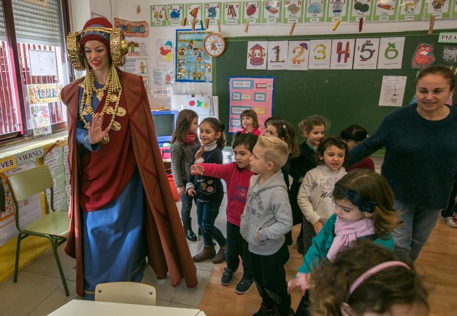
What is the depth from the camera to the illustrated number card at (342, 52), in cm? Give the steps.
Edge pixels: (342, 39), (342, 69)
Actual size parallel to the image plane ≈ 33.4 cm
Apparent size = 69 - 39 = 30 px
Focal length ≈ 310 px
Depth = focal length * actual size / apparent size = 310 * 33.4 / 30 = 345.1 cm
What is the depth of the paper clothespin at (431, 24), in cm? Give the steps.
Edge pixels: (433, 15), (429, 34)
Actual size parallel to the image plane ≈ 18.9 cm
Apparent size = sqrt((433 - 429)^2 + (34 - 15)^2) = 19 px
Depth = focal length * actual size / apparent size = 310 * 18.9 / 19 = 308.4 cm
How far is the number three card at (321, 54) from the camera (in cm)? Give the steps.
Edge pixels: (319, 39), (319, 69)
Actual size parallel to the image plane ≈ 33.5 cm
Apparent size = 69 - 39 = 30 px
Depth = focal length * actual size / apparent size = 310 * 33.5 / 30 = 346.2 cm
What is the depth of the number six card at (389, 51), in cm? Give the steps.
Edge pixels: (390, 37), (390, 69)
Actual size parallel to the image plane ≈ 33.9 cm
Apparent size = 69 - 37 = 32 px
Depth = focal length * actual size / apparent size = 310 * 33.9 / 32 = 328.4 cm
